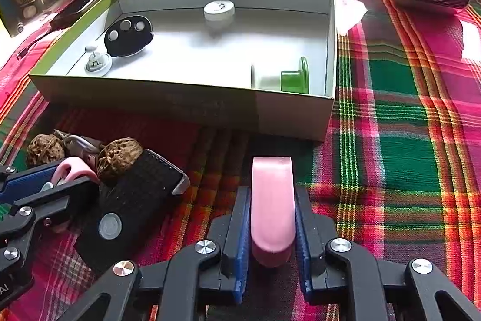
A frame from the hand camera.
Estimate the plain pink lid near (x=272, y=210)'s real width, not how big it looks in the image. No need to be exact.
2 cm

